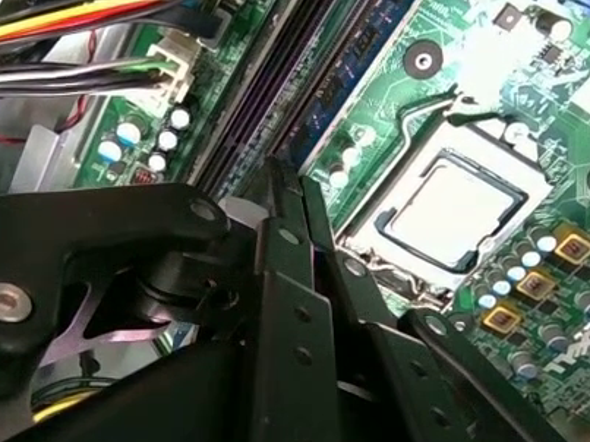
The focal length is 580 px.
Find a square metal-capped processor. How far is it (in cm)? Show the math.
Location: (448, 202)
Opposite edges: (396, 266), (502, 141)
Size in the image = sqrt((502 - 396)^2 + (266 - 141)^2) = 164 px
True size ≈ 5.5 cm
Distance from the camera = focal length * true size / size in the image = 580 * 5.5 / 164 = 19.5 cm
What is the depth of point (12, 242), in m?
0.085
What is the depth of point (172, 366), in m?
0.082
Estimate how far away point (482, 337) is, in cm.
23.0
